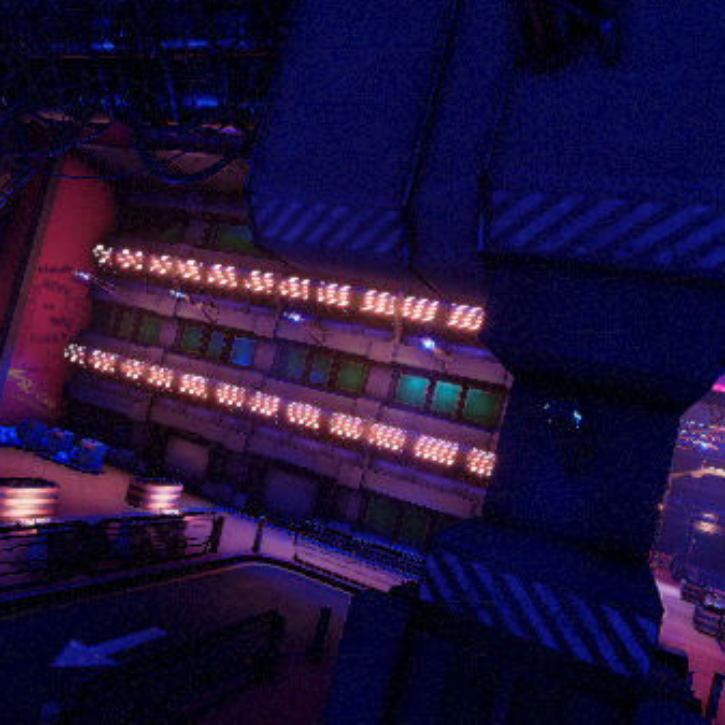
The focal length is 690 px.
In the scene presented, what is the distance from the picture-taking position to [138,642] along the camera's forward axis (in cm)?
1240

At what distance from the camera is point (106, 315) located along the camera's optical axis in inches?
1227

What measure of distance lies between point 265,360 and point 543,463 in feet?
64.3

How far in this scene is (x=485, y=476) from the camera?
23.7m

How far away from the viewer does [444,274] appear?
1112cm

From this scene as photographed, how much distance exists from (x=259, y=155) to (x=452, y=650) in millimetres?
8090

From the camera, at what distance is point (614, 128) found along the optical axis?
8.17 metres

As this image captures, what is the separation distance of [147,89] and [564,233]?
36.1ft

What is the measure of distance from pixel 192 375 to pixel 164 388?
178 centimetres

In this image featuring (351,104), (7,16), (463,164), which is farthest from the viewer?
(7,16)

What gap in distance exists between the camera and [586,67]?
8.38 m

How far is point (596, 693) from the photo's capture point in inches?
317

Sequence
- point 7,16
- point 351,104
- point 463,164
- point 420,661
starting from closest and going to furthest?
1. point 420,661
2. point 463,164
3. point 351,104
4. point 7,16

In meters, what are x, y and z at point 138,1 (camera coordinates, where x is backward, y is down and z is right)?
(-13.48, -7.30, -4.56)

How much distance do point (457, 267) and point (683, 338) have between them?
329cm

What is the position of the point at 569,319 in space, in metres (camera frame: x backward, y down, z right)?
(-8.88, -0.53, 2.50)

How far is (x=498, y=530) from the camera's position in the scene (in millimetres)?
9046

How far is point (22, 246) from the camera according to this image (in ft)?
90.4

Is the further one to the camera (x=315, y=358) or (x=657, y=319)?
(x=315, y=358)

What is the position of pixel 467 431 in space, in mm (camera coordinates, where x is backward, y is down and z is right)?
(-24099, 2359, 3469)

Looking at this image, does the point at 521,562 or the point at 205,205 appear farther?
the point at 205,205

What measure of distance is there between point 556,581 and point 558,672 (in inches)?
39.2

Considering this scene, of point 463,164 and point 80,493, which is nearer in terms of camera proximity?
point 463,164
